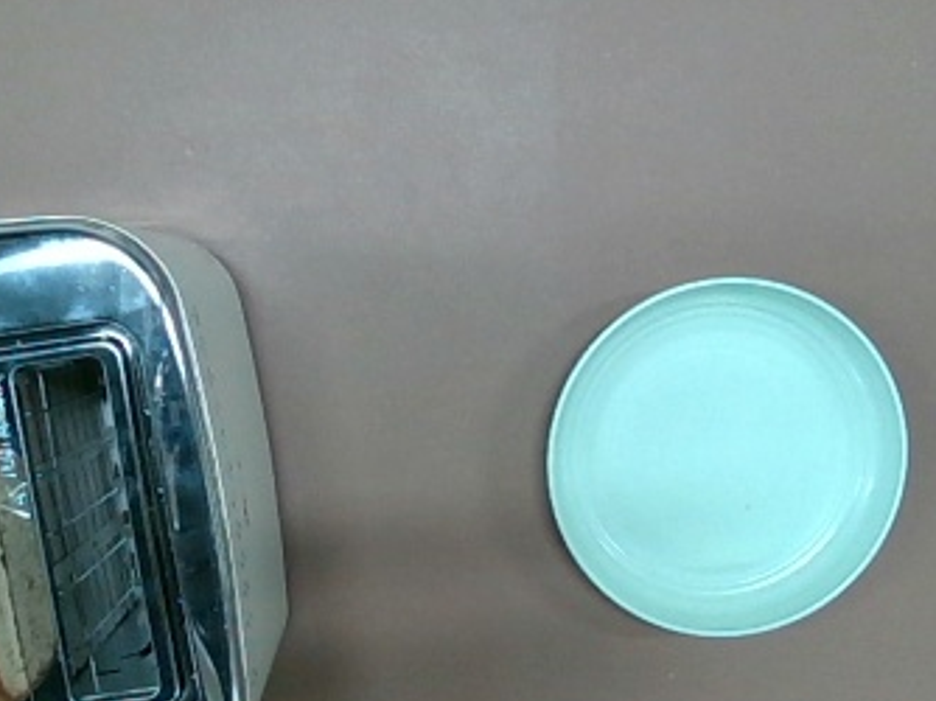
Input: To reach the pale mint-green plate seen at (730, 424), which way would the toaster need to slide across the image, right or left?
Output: right
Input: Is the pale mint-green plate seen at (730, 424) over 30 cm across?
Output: No.
